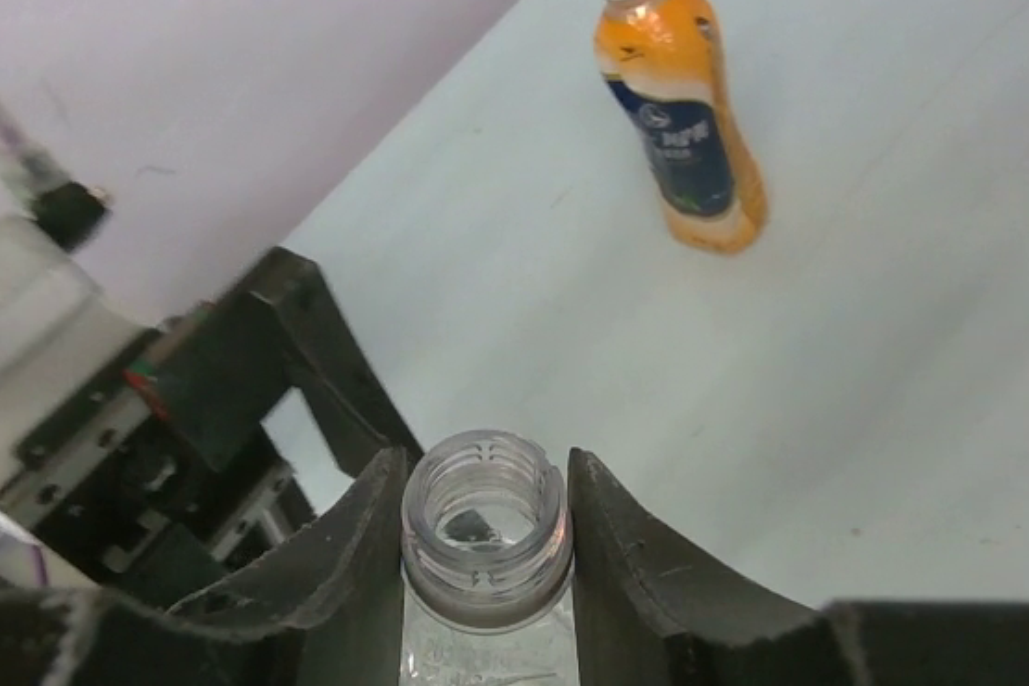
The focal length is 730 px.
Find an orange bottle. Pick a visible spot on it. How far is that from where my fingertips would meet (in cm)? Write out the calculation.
Where the fingertips would meet: pixel (491, 466), depth: about 14.9 cm
Orange bottle: pixel (660, 56), depth: about 36.0 cm
Ahead = object depth - fingertip depth = 36.0 - 14.9 = 21.1 cm
Right of the fingertips: about 8.3 cm
Down from the fingertips: about -18.1 cm
Total distance = sqrt(ahead^2 + right^2 + down^2) = sqrt(21.1^2 + 8.3^2 + (-18.1)^2) = 29.0 cm
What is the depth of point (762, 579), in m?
0.394
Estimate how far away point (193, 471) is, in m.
0.242
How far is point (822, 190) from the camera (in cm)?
48.1
